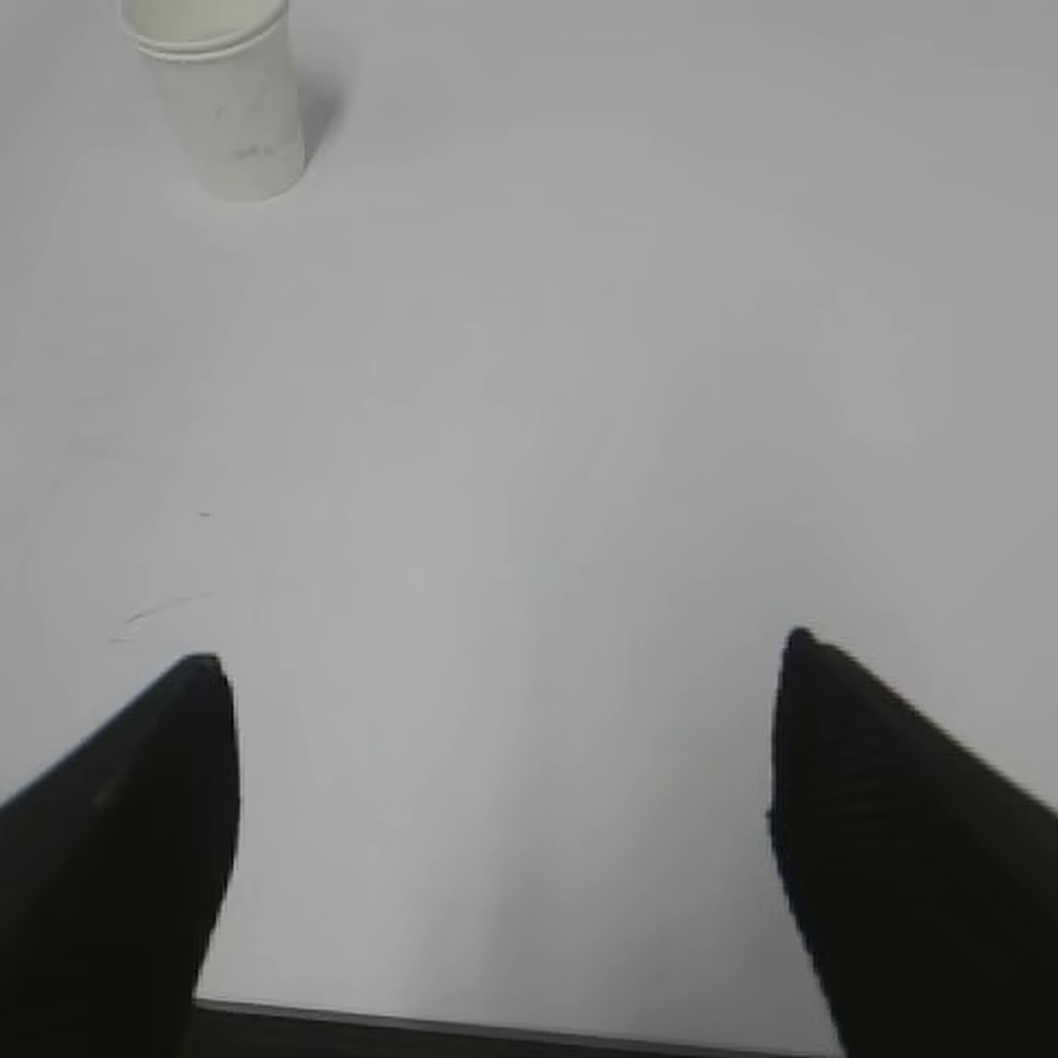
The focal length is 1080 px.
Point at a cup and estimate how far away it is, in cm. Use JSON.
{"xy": [217, 56], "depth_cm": 44.4}
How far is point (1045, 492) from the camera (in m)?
0.397
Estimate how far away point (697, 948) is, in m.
0.312
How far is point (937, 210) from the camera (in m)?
0.488
